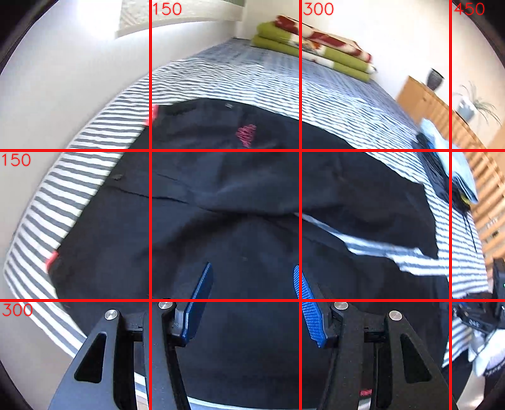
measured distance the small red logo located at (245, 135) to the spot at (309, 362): 0.403 metres
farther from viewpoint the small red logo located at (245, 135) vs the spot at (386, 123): the spot at (386, 123)
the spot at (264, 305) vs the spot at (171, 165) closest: the spot at (264, 305)
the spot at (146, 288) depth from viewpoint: 0.207 metres
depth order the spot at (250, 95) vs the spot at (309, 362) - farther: the spot at (250, 95)
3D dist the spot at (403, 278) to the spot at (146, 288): 0.432 metres
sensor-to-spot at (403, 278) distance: 0.282 metres
